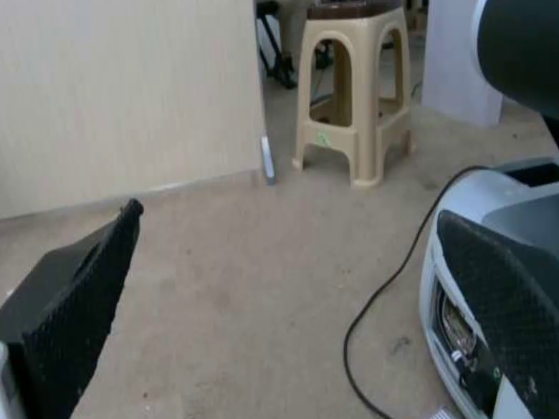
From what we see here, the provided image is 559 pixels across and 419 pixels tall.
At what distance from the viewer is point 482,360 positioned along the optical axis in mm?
499

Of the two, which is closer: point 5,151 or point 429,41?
point 5,151

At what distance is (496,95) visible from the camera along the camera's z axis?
1483 mm

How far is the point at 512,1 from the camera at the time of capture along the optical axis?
1.385ft

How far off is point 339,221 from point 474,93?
870mm

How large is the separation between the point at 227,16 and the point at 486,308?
48.92 inches

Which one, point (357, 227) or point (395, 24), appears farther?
point (395, 24)

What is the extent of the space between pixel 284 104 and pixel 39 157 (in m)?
1.241

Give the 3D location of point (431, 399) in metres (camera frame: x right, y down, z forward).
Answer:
(0.262, 0.245, 0.605)

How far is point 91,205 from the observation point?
131.7cm

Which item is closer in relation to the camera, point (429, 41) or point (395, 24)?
point (395, 24)

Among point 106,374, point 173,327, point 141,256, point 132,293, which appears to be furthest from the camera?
point 141,256

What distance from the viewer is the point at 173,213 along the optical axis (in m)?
1.200

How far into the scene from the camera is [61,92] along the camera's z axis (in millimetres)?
1192

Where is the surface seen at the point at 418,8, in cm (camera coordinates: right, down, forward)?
(152.5, -165.3, 399.3)

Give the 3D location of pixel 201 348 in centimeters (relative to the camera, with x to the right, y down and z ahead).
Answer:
(-16.8, 22.4, 74.4)

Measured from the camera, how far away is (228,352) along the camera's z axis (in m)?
0.729

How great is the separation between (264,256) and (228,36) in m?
0.618

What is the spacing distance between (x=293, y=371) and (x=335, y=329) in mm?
123

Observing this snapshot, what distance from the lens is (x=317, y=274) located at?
0.891 m

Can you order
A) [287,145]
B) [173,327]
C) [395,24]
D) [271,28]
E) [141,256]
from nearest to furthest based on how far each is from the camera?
[173,327] → [141,256] → [395,24] → [287,145] → [271,28]

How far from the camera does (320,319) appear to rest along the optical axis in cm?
77.6

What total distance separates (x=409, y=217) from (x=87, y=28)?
1120mm
